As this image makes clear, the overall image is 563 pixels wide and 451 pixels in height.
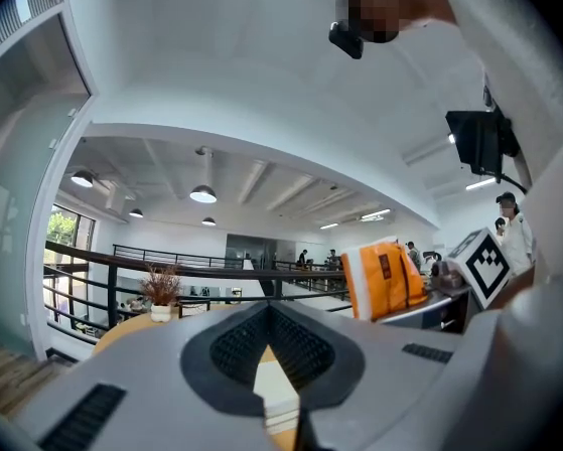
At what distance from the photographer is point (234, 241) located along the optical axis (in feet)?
18.094

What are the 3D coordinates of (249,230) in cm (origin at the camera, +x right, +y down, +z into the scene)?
(-124.4, 17.5, 576.6)

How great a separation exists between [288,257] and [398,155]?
4.843m

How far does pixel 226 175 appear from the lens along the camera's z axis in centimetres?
414.9

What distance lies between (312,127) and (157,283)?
6.868 ft

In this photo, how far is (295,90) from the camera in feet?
5.855

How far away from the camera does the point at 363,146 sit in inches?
83.72

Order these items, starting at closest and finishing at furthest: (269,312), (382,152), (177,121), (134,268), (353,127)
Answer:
(269,312) → (134,268) → (177,121) → (353,127) → (382,152)

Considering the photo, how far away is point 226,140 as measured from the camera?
1186mm

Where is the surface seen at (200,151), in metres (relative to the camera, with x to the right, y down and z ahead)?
(-1.364, -1.293, 2.249)

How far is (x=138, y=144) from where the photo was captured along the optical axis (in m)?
2.309

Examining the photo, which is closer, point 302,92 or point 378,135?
point 302,92

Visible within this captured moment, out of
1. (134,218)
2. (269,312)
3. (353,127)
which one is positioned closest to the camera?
(269,312)

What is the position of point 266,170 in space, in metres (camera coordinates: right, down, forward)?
(-0.396, -1.502, 3.987)

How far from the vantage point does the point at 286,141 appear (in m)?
1.413

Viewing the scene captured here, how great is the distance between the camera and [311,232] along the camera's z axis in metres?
6.373

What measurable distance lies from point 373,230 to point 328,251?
1957 millimetres

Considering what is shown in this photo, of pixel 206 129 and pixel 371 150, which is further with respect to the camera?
pixel 371 150

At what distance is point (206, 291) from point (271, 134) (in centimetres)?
579.3

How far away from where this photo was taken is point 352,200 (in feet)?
15.806

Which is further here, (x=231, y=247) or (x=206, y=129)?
(x=231, y=247)

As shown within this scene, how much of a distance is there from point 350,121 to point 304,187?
7.735 ft

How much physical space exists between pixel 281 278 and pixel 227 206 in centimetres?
499.5
